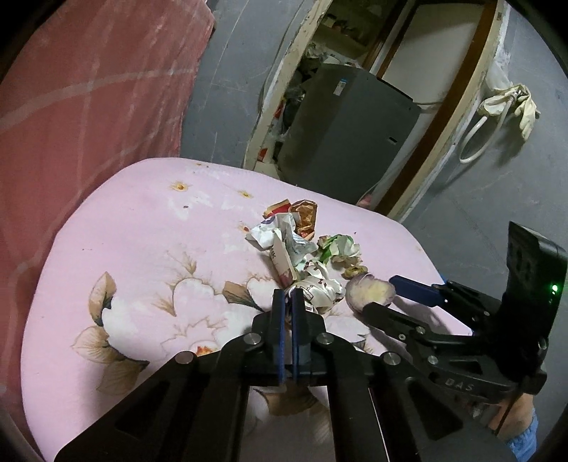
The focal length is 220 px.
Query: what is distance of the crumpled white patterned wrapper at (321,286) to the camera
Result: Estimated at 0.143m.
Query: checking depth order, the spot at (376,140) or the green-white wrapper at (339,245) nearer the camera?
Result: It looks like the green-white wrapper at (339,245) is nearer.
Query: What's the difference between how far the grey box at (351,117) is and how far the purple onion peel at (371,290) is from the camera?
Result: by 0.735m
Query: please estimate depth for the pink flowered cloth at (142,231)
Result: It's roughly 0.133m from the lens.
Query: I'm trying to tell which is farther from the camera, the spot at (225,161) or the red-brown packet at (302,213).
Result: The spot at (225,161) is further.
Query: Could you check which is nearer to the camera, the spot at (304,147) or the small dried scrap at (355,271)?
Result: The small dried scrap at (355,271) is nearer the lens.
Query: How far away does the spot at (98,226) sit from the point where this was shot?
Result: 0.119m from the camera.
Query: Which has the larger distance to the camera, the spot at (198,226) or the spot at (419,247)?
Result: Probably the spot at (419,247).
